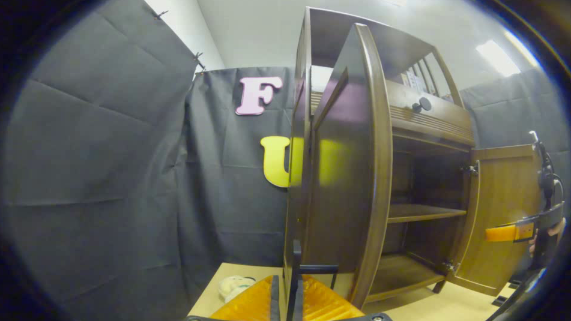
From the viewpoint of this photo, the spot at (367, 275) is 7.7 cm away.
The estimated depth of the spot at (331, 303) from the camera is 6.9 cm.
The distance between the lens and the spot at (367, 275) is 7.7 cm.
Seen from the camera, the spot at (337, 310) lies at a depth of 6.1 cm.
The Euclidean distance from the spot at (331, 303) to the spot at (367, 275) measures 2.5 cm.
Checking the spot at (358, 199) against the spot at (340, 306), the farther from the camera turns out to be the spot at (358, 199).
